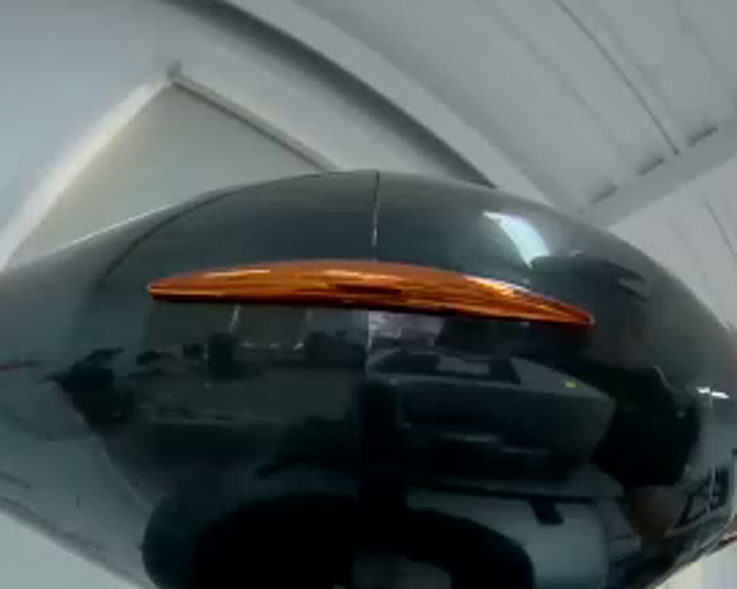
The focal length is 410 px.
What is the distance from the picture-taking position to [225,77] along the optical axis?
4.105 feet

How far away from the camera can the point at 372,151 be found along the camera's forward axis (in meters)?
1.421

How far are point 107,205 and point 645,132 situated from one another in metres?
1.864

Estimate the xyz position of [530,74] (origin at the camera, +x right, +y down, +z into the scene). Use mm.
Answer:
(571, -804, 1460)

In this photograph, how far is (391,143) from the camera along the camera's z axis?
4.807 ft

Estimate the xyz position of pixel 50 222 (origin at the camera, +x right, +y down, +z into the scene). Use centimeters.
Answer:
(-68.6, -20.3, 79.5)

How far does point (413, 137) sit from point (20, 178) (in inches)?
49.69

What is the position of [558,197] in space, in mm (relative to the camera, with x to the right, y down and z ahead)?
(799, -438, 1768)

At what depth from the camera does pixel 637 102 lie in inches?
58.35

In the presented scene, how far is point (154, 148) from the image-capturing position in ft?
3.467

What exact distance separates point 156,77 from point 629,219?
5.737 feet

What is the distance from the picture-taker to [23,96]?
73.4cm

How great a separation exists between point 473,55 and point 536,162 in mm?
485

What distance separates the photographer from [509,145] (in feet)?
5.332

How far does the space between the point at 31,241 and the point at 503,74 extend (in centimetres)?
151.2

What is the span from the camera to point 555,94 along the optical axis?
1.497 m

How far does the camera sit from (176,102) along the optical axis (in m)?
1.180
